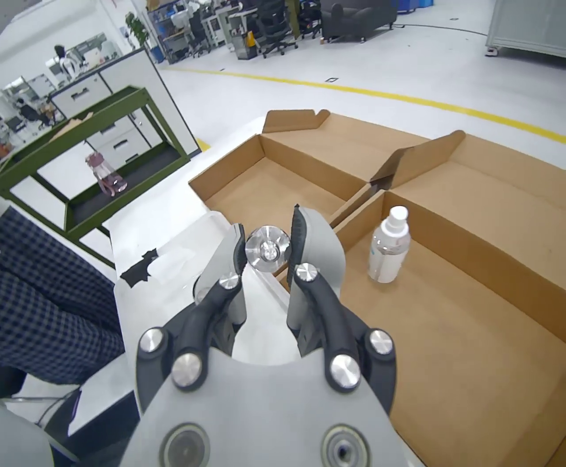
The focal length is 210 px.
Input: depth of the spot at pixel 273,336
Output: The camera is 30.4 cm from the spot at pixel 273,336.
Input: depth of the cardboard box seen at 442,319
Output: The camera is 24.8 cm from the cardboard box seen at 442,319.
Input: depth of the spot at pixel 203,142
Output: The camera is 211.6 cm from the spot at pixel 203,142.
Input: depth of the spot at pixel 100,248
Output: The camera is 151.3 cm from the spot at pixel 100,248.
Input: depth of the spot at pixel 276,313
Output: The camera is 32.2 cm from the spot at pixel 276,313.
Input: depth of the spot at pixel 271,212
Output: The camera is 44.1 cm from the spot at pixel 271,212.
